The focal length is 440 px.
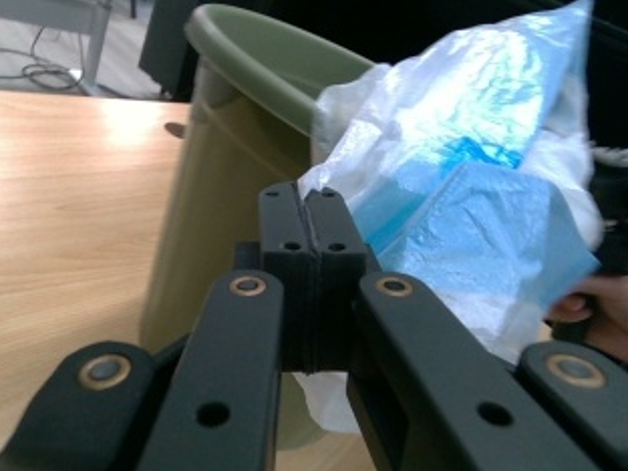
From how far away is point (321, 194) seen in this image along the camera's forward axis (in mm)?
117

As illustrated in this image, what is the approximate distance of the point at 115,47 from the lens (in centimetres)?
262.2

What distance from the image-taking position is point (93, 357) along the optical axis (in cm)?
6.0

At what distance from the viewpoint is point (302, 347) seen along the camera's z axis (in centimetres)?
9.0

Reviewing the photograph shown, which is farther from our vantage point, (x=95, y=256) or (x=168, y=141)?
(x=168, y=141)

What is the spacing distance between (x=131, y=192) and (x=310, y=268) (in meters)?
0.37

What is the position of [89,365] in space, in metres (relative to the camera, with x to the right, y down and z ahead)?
(-0.032, 0.018, 0.058)

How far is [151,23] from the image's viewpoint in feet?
6.65

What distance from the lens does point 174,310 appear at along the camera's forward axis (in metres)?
0.23

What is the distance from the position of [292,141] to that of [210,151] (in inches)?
1.70

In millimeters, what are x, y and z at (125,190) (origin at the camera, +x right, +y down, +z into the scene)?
(-181, -44, 403)

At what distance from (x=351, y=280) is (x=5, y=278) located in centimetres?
27.3

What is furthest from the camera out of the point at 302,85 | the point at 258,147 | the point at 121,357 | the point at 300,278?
the point at 302,85

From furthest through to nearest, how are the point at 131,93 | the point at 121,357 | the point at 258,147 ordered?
the point at 131,93 → the point at 258,147 → the point at 121,357

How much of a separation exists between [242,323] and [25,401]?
217 millimetres

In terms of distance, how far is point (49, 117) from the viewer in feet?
1.45

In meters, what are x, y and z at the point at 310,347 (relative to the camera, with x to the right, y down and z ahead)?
(-0.001, 0.023, 0.091)

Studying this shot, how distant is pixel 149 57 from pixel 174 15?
32.5 centimetres

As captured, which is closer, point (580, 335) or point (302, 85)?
point (302, 85)

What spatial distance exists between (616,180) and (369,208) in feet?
0.92

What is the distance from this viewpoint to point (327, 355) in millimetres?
92

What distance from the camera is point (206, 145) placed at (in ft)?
0.60
